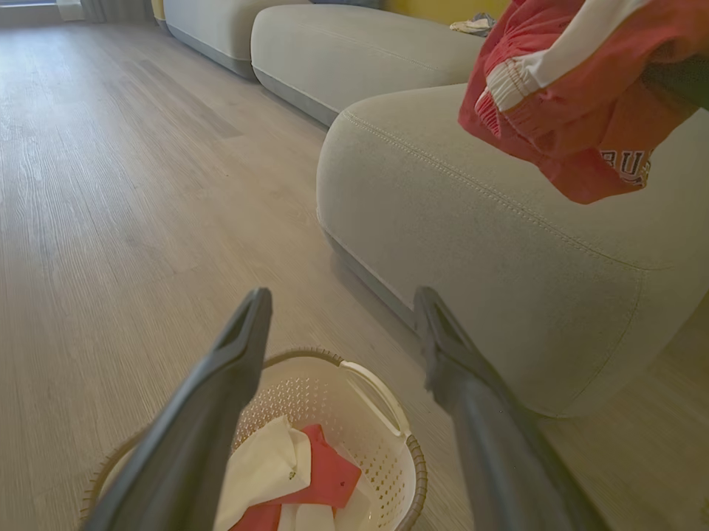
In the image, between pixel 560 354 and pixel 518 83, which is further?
pixel 560 354

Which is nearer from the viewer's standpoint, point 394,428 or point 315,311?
point 394,428

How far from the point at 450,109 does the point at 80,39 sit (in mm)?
2561

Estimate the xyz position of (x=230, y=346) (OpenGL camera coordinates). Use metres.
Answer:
(-0.028, -0.018, -0.083)

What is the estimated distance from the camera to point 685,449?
1.906 ft

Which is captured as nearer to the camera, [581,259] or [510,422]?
[510,422]

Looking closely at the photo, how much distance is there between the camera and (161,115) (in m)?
1.306

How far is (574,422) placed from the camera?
0.601 meters

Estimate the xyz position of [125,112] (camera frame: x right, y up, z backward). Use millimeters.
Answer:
(-850, 570, -1305)

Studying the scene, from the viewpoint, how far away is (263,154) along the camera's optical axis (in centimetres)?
115.8

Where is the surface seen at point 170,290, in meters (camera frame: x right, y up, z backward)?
(-0.358, -0.048, -0.700)

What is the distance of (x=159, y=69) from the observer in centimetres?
171.8

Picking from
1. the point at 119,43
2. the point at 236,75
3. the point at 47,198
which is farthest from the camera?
the point at 119,43

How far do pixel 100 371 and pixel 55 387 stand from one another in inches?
2.38

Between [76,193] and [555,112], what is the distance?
1.085 metres

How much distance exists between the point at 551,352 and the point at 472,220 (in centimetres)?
17.6

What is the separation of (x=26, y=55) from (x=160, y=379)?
2175 millimetres

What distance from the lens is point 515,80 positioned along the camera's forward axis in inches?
7.54

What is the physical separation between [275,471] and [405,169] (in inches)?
16.03

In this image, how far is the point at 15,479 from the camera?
44.2 centimetres

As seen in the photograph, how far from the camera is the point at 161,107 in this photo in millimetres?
1370

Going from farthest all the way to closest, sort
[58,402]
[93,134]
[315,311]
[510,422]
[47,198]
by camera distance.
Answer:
1. [93,134]
2. [47,198]
3. [315,311]
4. [58,402]
5. [510,422]

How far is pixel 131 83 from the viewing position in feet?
5.042
